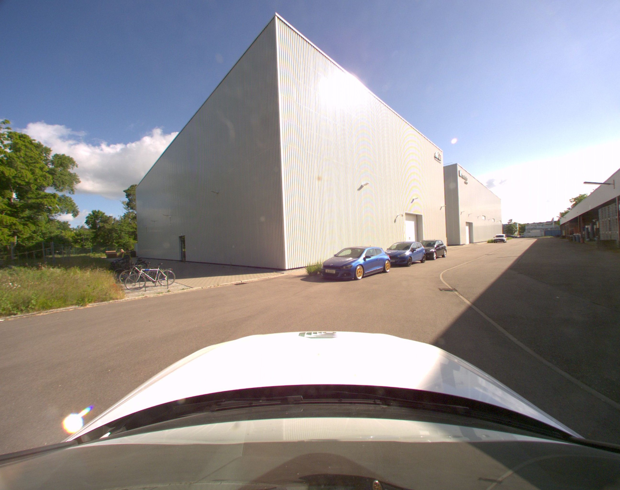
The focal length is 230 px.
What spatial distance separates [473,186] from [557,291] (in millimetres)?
53230

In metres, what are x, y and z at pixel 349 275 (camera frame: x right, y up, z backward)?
(1.45, -1.28, -9.43)

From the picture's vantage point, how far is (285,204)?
43.4 ft

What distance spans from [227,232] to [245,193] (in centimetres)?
393

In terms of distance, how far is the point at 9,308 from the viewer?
607 centimetres

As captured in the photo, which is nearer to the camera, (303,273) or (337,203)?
(303,273)

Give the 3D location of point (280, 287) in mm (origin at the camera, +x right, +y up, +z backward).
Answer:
(-1245, -1585, -8491)

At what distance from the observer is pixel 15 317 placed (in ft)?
19.4

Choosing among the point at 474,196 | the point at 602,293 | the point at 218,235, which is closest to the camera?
the point at 602,293

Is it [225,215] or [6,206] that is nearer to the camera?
[225,215]

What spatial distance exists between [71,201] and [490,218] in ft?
324

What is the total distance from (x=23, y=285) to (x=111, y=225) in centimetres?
8508

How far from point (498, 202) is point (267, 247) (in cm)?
8961

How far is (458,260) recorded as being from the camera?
16721mm

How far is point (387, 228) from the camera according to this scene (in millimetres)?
21756

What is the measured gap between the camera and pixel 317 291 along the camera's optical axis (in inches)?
294

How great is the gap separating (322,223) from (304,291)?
8455mm

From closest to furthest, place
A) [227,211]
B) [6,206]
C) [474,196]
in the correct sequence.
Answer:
[227,211]
[6,206]
[474,196]

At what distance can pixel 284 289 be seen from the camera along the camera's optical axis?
8.12 metres

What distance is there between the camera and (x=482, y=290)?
22.8ft

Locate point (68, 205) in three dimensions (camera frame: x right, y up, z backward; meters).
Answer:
(-48.92, 7.56, -46.20)

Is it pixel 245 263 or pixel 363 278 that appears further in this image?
pixel 245 263

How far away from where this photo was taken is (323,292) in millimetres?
7409
